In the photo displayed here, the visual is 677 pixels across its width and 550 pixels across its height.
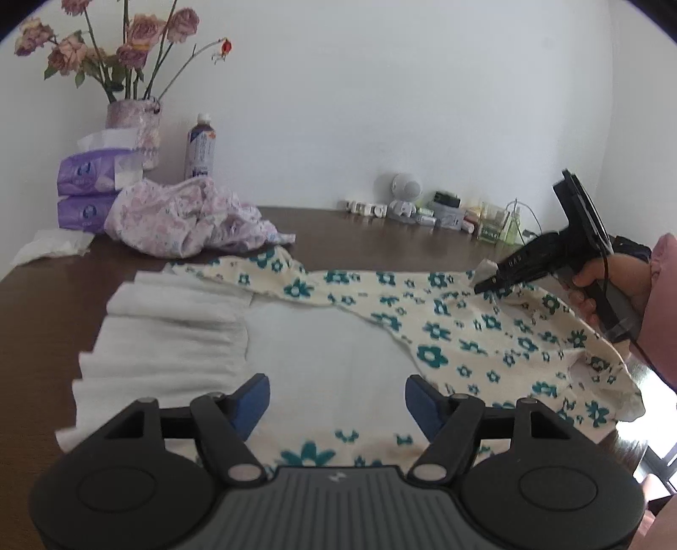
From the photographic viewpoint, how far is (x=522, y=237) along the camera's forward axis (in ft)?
3.10

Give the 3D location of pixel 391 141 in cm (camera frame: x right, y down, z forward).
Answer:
(14.3, -44.6, 75.9)

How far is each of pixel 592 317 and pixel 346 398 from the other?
1.024 feet

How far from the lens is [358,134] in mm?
721

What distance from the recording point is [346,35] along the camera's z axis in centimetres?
56.4

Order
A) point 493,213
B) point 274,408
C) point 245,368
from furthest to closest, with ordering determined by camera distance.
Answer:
point 493,213
point 245,368
point 274,408

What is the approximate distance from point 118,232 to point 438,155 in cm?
84.5

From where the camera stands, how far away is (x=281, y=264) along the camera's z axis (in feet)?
1.06

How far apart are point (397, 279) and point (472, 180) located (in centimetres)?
73.0

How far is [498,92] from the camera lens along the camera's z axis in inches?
30.43

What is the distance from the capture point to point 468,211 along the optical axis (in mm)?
933

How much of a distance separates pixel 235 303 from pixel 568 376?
356mm

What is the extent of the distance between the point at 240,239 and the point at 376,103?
22.13 inches

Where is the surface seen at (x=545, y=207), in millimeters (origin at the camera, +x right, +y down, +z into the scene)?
(897, -427, 1102)

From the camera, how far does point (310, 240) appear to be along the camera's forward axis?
0.52 meters

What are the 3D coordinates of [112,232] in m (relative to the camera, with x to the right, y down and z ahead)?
(-0.327, -0.107, 0.360)

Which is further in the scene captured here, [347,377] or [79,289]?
[79,289]

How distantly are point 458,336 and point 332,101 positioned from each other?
0.65m

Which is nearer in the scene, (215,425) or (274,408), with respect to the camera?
(215,425)

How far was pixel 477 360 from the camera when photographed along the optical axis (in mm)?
273

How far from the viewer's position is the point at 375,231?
26.08 inches

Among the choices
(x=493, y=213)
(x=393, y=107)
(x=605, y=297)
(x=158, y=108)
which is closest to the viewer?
(x=605, y=297)
